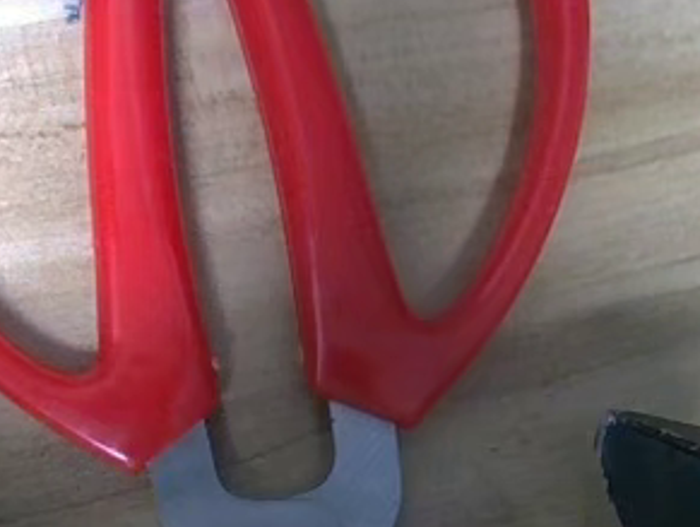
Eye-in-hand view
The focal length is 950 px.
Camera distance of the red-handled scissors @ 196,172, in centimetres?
11.2 cm
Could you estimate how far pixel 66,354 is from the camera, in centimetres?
10.3 cm
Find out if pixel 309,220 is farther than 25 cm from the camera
No
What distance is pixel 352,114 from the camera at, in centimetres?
11.6 cm
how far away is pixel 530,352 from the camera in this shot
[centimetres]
11.3 cm
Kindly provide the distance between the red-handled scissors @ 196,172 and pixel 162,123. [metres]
0.009 m
